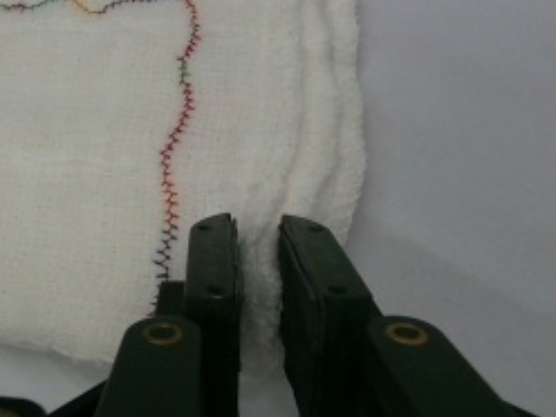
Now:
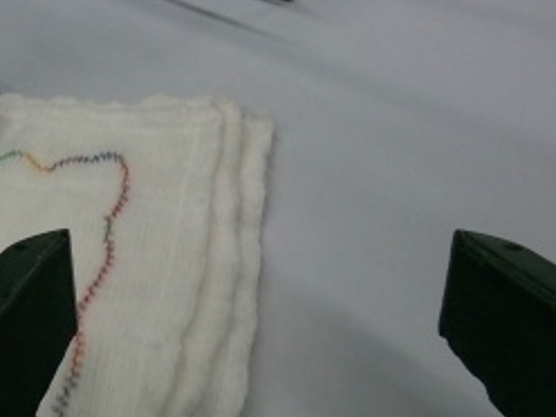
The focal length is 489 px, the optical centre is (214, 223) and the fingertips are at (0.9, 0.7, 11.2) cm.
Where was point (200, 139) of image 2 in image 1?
out of view
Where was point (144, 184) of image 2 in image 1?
[217, 22]
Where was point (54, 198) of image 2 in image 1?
[114, 40]
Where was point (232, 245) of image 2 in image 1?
[329, 80]
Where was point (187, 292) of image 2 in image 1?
[284, 130]
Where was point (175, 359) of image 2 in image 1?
[279, 196]
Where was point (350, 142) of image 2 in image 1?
out of view
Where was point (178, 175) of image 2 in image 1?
[256, 10]
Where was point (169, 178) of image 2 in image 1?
[245, 13]
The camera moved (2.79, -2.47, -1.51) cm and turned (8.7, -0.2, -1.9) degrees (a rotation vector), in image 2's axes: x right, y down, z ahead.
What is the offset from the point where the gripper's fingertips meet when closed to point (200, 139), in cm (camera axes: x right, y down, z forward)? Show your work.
Same point in image 1: out of view, so can't triangulate
Depth: about 18.0 cm
Right of the camera = (x - centre x) * depth / focal length = (200 - 214) * 18.0 / 489 = -0.5 cm
Down from the camera = (y - centre y) * depth / focal length = (139 - 223) * 18.0 / 489 = -3.1 cm
From the fingertips = (right, down, depth) - fingertips = (-0.5, -3.1, 18.0) - (0.9, 0.7, 11.2) = (-1.4, -3.8, 6.8) cm
Is that point where the fingertips would close? no
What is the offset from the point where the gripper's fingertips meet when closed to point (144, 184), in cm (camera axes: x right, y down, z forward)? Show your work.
Same point in image 1: (217, 22)
Lens distortion: small
Without the rotation = (217, 22) rotated by (-8.7, 0.2, 1.9) degrees = (224, 104)
Disparity in x = 224 - 144 = 80 px
Pixels from centre = 224 - 214 = 10 px
Depth = (focal length * move right - pixels from centre * move ahead) / disparity = (489 * 2.79 - 10 * (-1.51)) / 80 = (1364.31 - (-15.1)) / 80 = 1379.41 / 80 = 17.2 cm
Right of the camera = (x - centre x) * depth / focal length = (144 - 214) * 17.2 / 489 = -2.5 cm
Down from the camera = (y - centre y) * depth / focal length = (184 - 223) * 17.2 / 489 = -1.4 cm
From the fingertips = (right, down, depth) - fingertips = (-2.5, -1.4, 17.2) - (0.9, 0.7, 11.2) = (-3.4, -2.1, 6.0) cm
Is that point where the fingertips would close? no
